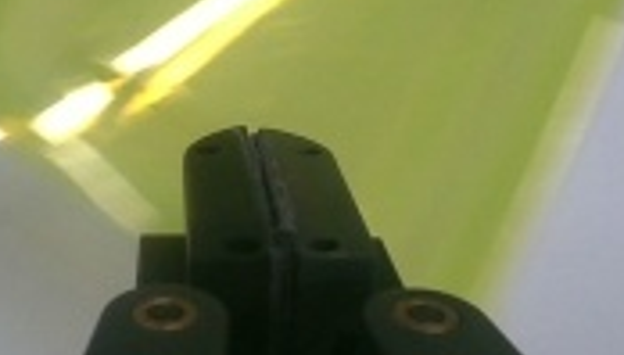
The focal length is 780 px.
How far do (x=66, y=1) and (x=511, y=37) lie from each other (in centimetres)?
11.9

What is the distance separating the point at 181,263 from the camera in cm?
9.3

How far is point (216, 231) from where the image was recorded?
0.295 feet

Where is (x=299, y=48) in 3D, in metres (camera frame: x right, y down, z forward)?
(-0.004, -0.033, 0.200)

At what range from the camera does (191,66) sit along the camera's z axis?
0.623 ft

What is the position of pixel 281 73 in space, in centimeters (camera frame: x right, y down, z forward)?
(-0.8, -2.6, 19.7)

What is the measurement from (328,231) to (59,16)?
0.121 meters

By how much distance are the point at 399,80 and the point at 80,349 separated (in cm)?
10.5

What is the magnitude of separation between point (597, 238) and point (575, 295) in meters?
0.017

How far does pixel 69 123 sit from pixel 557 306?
0.415 feet

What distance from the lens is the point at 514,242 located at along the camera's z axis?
7.98 inches

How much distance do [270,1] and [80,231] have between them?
7.8cm

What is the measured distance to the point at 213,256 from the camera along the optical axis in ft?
0.277

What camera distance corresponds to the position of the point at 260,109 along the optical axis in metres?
0.192

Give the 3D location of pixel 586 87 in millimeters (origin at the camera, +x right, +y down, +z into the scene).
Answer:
(73, -24, 226)

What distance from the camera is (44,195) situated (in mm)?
169

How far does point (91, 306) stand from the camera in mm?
165

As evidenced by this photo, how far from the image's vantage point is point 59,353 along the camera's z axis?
15.9 centimetres
